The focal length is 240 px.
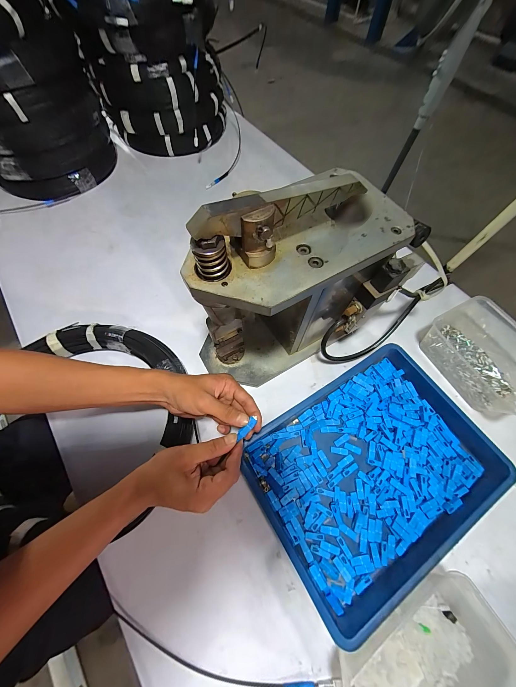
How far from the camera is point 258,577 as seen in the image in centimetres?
30.3

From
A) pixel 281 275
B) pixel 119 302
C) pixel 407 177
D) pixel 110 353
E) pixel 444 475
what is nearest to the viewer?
pixel 281 275

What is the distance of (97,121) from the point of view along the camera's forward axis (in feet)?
1.825

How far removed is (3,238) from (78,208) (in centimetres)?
16.1

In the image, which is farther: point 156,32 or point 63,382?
point 156,32

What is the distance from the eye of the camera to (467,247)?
45.3cm

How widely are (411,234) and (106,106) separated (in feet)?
2.556

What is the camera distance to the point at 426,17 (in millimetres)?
815

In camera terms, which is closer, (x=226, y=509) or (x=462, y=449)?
(x=226, y=509)

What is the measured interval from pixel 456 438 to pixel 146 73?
0.916 metres

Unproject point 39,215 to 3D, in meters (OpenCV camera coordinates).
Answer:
(-0.496, -0.291, 0.550)

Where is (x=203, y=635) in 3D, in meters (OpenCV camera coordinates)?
(-0.062, 0.332, 0.275)

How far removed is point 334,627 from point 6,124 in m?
0.928

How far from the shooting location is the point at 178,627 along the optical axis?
0.908ft

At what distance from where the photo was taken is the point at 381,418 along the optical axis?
1.222 ft

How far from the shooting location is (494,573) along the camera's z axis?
1.019ft

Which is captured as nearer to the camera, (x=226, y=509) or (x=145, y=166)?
(x=226, y=509)

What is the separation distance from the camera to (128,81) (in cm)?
53.6

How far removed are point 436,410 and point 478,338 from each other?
0.582 feet

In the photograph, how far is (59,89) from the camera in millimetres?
456

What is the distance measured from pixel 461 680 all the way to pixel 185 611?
1.037 ft

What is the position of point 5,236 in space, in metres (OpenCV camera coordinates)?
(-0.545, -0.231, 0.523)

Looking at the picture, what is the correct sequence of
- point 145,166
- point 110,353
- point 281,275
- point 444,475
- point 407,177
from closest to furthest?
point 281,275 → point 444,475 → point 110,353 → point 145,166 → point 407,177
